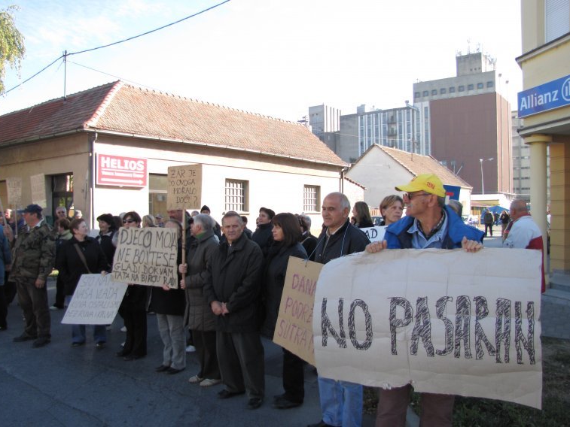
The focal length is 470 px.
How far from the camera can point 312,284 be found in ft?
12.9

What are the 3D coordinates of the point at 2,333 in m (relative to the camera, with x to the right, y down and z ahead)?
(-4.65, 1.98, 7.76)

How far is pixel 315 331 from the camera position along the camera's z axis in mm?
3317

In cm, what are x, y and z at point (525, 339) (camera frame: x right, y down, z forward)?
(144, 75, 284)

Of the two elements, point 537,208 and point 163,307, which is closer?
point 163,307

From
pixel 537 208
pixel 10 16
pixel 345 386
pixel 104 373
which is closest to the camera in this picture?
pixel 345 386

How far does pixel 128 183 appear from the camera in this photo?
16.7 m

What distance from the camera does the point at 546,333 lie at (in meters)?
7.24

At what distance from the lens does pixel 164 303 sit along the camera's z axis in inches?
225

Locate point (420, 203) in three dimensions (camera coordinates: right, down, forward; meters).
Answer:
(0.90, -0.07, 3.17)

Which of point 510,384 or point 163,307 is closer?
point 510,384

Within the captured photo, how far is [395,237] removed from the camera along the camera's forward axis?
332 centimetres

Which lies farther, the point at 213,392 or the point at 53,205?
the point at 53,205

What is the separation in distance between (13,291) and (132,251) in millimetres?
5708

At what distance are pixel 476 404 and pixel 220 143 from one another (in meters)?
16.5

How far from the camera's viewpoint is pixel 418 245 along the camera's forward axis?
10.9ft

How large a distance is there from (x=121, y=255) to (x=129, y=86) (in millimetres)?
15111

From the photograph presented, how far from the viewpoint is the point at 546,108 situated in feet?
35.3

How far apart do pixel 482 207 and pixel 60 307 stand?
185 feet

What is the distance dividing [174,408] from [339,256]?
2404 mm

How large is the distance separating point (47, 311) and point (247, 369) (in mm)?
3972

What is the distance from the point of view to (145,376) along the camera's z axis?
5.70m

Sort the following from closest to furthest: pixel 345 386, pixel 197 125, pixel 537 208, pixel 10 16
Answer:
pixel 345 386
pixel 537 208
pixel 10 16
pixel 197 125
